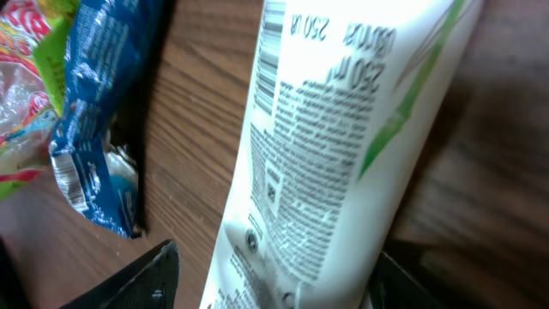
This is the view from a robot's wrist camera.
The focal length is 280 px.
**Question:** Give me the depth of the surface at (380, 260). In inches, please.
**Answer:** about 3.3 inches

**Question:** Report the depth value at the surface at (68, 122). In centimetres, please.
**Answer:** about 14.4 centimetres

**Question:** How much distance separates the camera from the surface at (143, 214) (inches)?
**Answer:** about 7.2 inches

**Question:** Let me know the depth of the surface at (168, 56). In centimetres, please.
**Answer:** about 15.6 centimetres

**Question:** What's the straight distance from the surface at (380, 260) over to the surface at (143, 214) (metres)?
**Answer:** about 0.155 metres

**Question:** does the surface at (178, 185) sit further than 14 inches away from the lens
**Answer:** no

